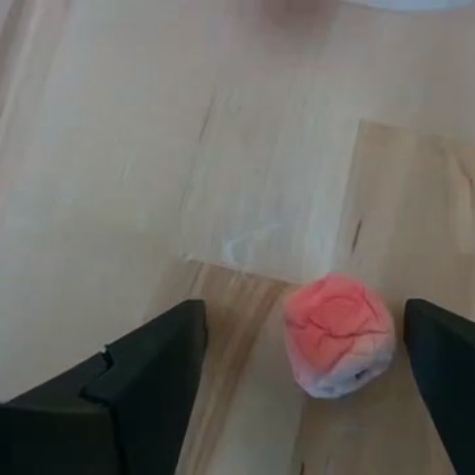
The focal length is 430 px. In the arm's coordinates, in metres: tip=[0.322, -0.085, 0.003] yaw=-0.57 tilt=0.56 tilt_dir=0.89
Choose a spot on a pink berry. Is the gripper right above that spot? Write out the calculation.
Pink berry: pixel (341, 335)
Where the gripper would land: (305, 316)
Error right in the picture: about 0.005 m
Error up in the picture: about -0.005 m
Picture right, in the arm's axes = (cos(yaw), sin(yaw)) = (cos(-0.57), sin(-0.57)) = (0.842, -0.540)
Picture up, in the arm's axes = (-sin(yaw), cos(yaw)) = (0.540, 0.842)
Move = error right * picture right + error up * picture up = 0.005 * (0.842, -0.540) + (-0.005) * (0.540, 0.842) = (0.002, -0.007) m
Target = tip + move = (0.322, -0.085) + (0.002, -0.007) = (0.324, -0.092) m
Length of the move = sqrt(0.002^2 + (-0.007)^2) = 0.007 m
Lined up (within 0.02 m)? 0.007 < 0.02, so yes
